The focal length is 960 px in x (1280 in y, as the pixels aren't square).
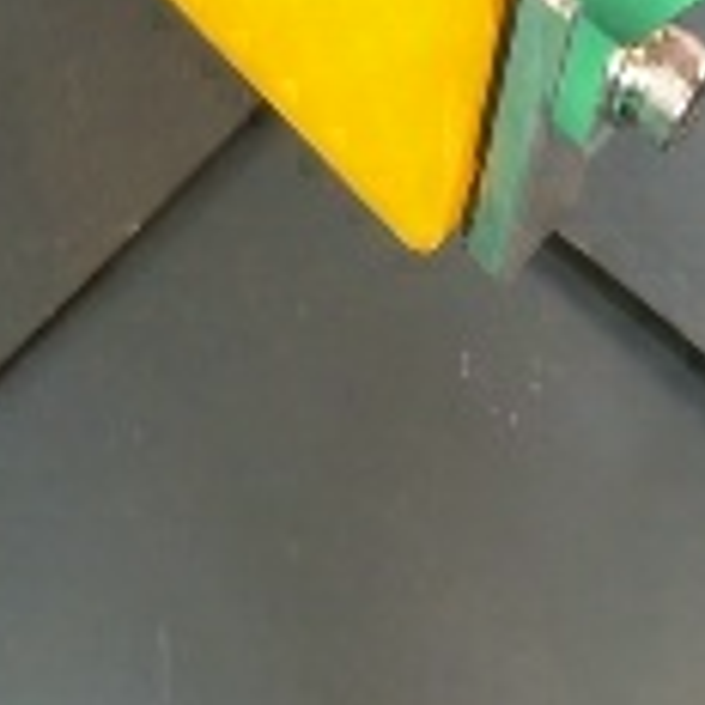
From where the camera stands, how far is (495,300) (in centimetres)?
34.5

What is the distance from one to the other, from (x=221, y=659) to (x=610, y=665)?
11.5 cm

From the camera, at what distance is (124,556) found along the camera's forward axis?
0.965 feet

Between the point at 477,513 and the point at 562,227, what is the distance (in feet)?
0.29

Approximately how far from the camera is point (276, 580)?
0.971 ft

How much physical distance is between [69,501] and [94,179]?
0.274 ft

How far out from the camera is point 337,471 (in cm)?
31.3

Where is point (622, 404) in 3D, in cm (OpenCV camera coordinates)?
(9.1, 1.2, 33.3)

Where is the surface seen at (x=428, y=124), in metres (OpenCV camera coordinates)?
(0.010, -0.023, 0.128)

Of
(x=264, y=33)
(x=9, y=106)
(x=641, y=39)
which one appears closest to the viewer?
(x=641, y=39)

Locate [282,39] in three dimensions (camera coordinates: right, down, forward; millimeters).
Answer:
(-11, -35, 141)

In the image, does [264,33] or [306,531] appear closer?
[264,33]

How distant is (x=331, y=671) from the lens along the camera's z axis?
0.940 ft

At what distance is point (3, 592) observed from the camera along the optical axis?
11.24 inches

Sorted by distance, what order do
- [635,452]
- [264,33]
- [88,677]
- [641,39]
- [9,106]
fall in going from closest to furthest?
[641,39]
[264,33]
[88,677]
[9,106]
[635,452]

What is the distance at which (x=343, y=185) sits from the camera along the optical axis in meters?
0.36

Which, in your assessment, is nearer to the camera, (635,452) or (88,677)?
(88,677)

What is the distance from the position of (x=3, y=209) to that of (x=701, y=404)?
0.787 feet

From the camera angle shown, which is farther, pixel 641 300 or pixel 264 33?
pixel 641 300

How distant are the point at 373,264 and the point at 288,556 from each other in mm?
90

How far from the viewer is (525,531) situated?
0.31 meters

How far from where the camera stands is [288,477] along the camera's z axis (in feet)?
1.02

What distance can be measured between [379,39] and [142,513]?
0.20m
